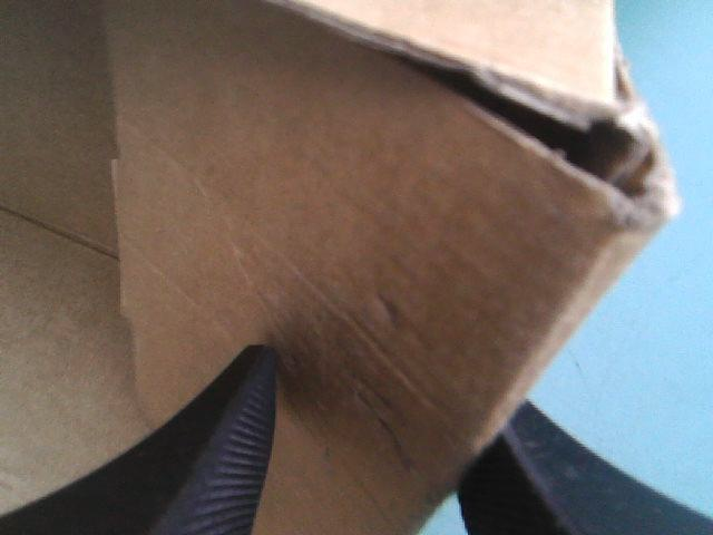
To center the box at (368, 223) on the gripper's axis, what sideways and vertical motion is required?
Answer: Move 0.001 m right and 0.044 m up.
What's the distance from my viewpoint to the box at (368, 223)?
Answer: The depth is 0.091 m.
